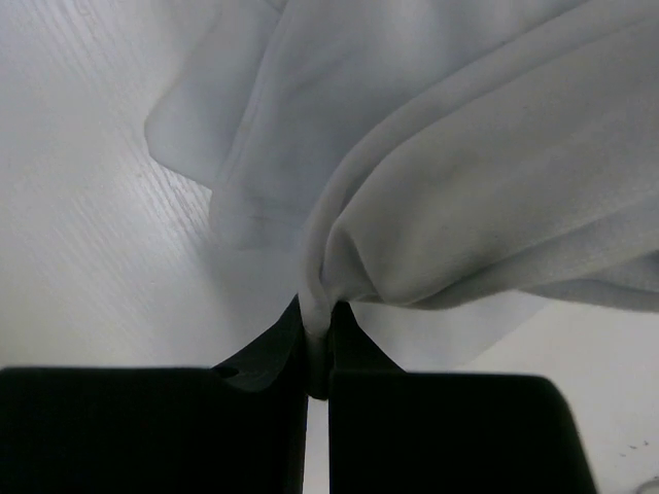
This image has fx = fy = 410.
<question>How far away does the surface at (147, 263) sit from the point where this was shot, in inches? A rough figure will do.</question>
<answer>Along the camera's viewing axis, the surface at (147, 263) is 7 in out.</answer>
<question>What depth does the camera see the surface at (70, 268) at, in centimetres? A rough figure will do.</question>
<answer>The surface at (70, 268) lies at roughly 17 cm from the camera.</answer>
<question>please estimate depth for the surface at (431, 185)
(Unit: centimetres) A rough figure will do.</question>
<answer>The range from the camera to the surface at (431, 185) is 15 cm.</answer>
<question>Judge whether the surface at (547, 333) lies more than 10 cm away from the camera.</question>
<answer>Yep</answer>
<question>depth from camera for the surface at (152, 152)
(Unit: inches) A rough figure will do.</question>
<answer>The distance from the camera to the surface at (152, 152) is 6 in.</answer>
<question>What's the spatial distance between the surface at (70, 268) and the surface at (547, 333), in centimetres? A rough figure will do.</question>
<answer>In the real scene, the surface at (70, 268) and the surface at (547, 333) are separated by 25 cm, point to point.</answer>
